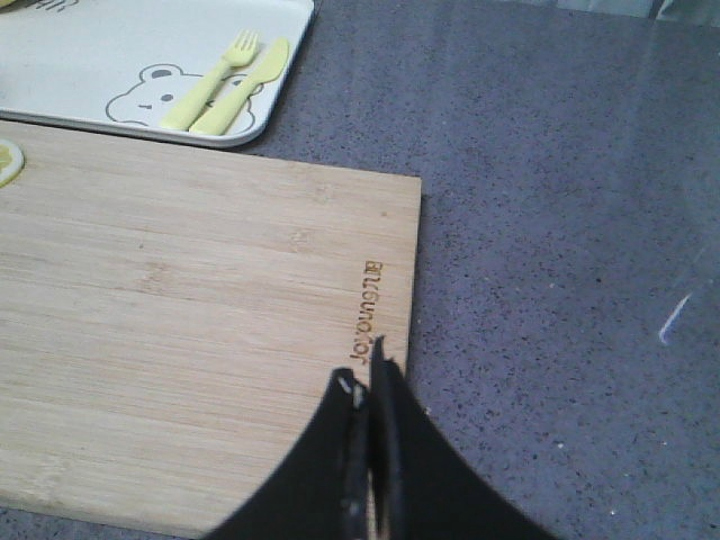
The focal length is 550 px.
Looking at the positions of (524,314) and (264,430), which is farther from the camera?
(524,314)

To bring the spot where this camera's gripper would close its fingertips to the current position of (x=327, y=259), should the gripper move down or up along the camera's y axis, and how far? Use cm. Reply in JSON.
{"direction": "up", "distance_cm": 3.1}

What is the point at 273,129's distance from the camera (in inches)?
17.20

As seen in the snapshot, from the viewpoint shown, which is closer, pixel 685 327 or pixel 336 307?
pixel 336 307

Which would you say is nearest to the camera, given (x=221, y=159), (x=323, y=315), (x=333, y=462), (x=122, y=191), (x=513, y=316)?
(x=333, y=462)

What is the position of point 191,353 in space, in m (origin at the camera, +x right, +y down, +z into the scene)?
(-0.082, 0.048, 0.276)

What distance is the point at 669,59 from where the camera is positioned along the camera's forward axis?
1.869 ft

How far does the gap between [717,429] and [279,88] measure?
38.0 centimetres

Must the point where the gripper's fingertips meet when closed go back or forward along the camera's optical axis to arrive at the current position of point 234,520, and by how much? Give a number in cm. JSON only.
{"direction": "back", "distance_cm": 5.1}

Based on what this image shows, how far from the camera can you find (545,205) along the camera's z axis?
39.9 cm

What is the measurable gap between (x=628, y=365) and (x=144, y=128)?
34.9cm

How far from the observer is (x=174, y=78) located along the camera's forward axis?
472 millimetres

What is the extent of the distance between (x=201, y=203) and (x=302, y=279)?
0.09 meters

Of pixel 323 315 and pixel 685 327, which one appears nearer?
pixel 323 315

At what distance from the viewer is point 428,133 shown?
0.45 m

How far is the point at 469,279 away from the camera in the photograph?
344mm

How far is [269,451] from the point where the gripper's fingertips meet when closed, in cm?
14.5

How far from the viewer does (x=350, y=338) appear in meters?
0.29

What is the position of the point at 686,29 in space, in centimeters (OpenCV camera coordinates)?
(36.9, -25.4, 62.3)

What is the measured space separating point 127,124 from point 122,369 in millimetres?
206

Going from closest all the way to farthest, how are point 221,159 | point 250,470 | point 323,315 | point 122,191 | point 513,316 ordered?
1. point 250,470
2. point 323,315
3. point 513,316
4. point 122,191
5. point 221,159

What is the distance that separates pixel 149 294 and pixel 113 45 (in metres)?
0.31

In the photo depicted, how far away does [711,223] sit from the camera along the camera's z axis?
397 mm

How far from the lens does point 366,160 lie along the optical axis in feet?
1.38

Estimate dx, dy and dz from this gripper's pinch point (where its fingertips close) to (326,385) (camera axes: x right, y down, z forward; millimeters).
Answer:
(-17, 30, 152)

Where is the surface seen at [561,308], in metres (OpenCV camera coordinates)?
(0.123, 0.031, 0.334)

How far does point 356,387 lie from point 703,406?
0.27 metres
